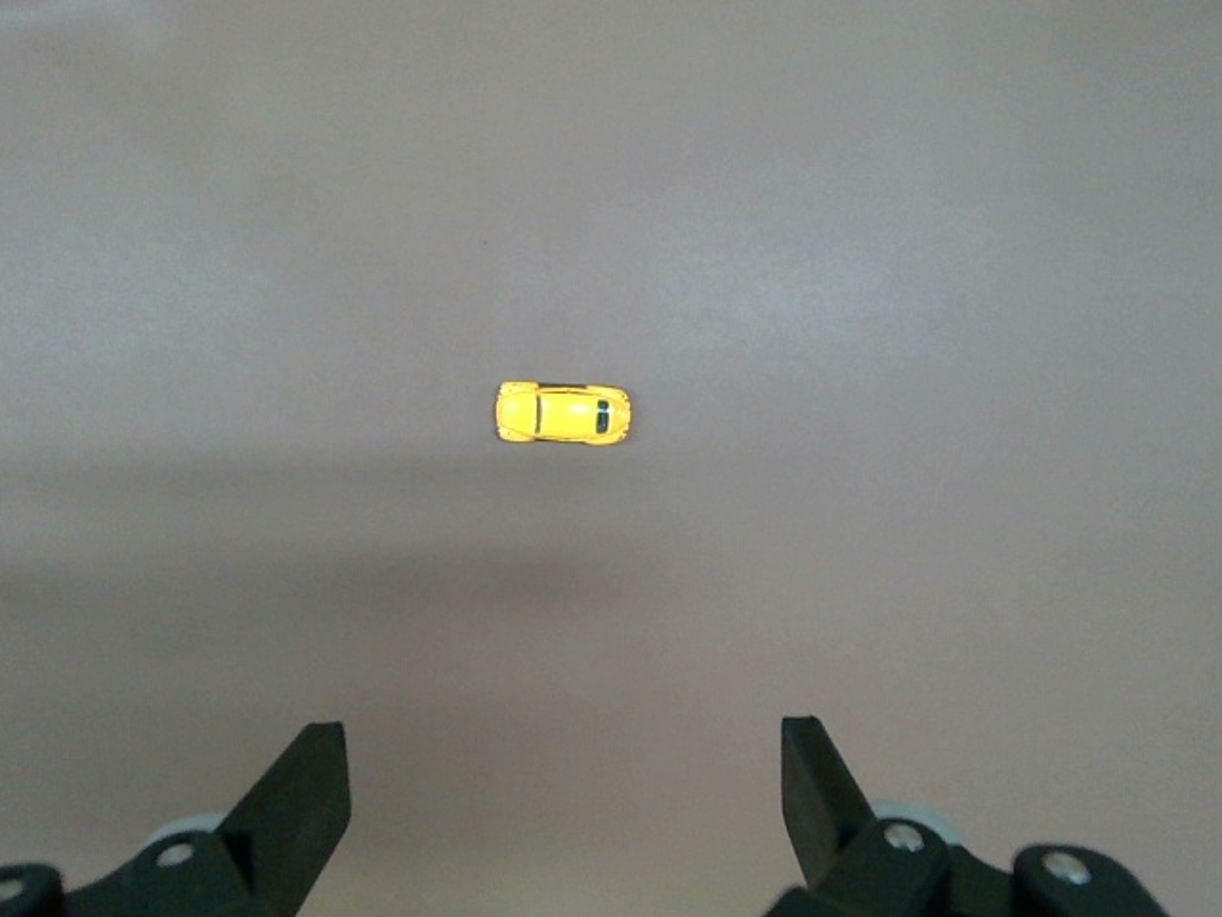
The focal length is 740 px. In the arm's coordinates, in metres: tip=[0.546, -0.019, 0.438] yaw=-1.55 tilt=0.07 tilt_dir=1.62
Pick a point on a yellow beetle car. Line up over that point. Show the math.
Yellow beetle car: pixel (564, 411)
Going straight down, the gripper lands at: (635, 470)
Offset right in the image ≈ -0.053 m
Offset up in the image ≈ 0.051 m
Image right, in the arm's axes = (cos(yaw), sin(yaw)) = (cos(-1.55), sin(-1.55)) = (0.021, -1.000)
Image up, in the arm's axes = (-sin(yaw), cos(yaw)) = (1.000, 0.021)
Move = offset right * image right + offset up * image up = -0.053 * (0.021, -1.000) + 0.051 * (1.000, 0.021) = (0.050, 0.054) m
Target = tip + move = (0.546, -0.019) + (0.050, 0.054) = (0.596, 0.035) m
Distance to move = sqrt(0.050^2 + 0.054^2) = 0.074 m
Already lined up (within 0.02 m)? 0.074 >= 0.02, so no
